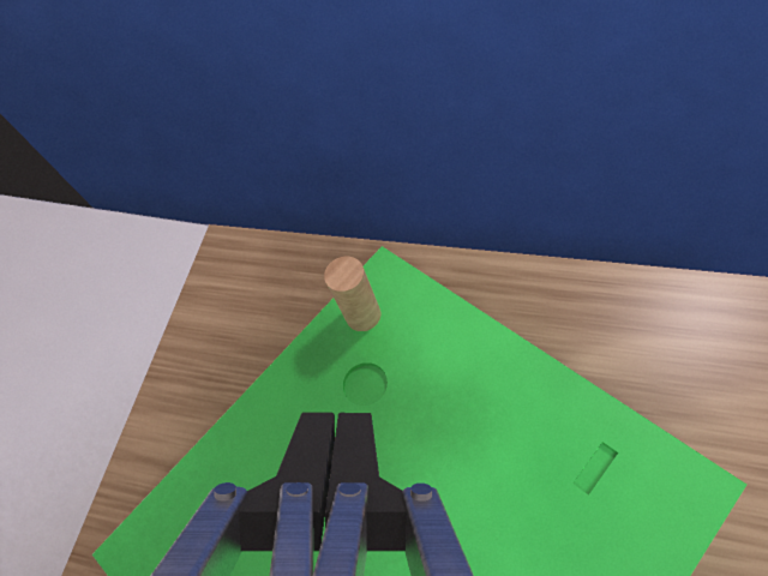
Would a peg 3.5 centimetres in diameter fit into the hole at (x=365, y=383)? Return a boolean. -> False
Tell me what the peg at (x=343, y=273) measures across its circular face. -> 1.8 centimetres.
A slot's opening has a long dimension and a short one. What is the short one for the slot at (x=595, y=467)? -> 0.7 centimetres.
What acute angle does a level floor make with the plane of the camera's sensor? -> 31 degrees.
